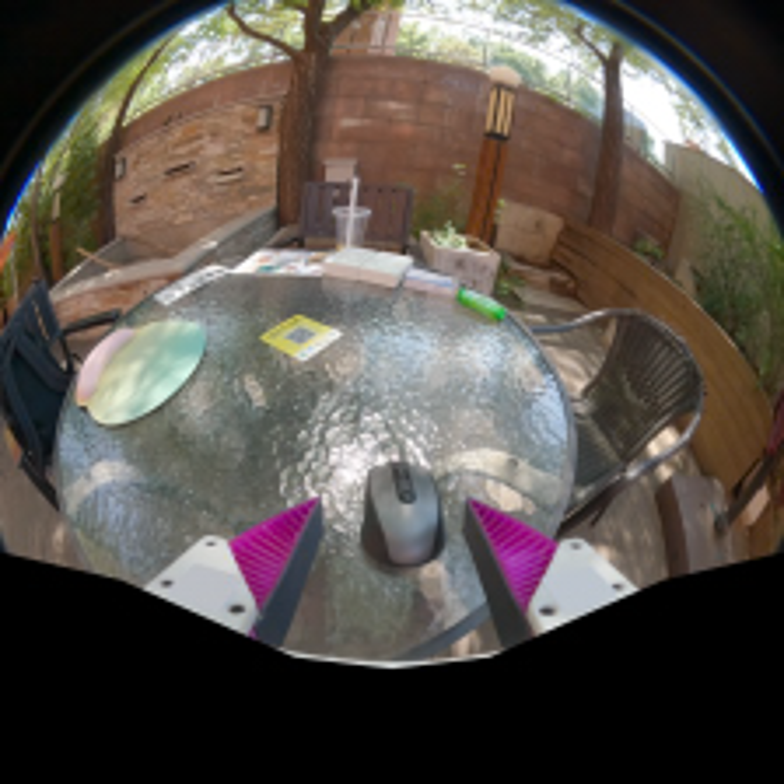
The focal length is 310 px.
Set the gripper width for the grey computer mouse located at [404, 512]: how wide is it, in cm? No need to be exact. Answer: Just about 5 cm.
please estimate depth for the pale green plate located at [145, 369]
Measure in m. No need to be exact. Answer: It's about 0.32 m away.
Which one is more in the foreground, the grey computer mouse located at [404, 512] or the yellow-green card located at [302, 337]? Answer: The grey computer mouse is the nearer one.
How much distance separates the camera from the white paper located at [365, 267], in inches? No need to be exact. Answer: Around 22 in.
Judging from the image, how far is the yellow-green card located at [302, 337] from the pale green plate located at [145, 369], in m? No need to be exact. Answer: Estimated: 0.24 m.
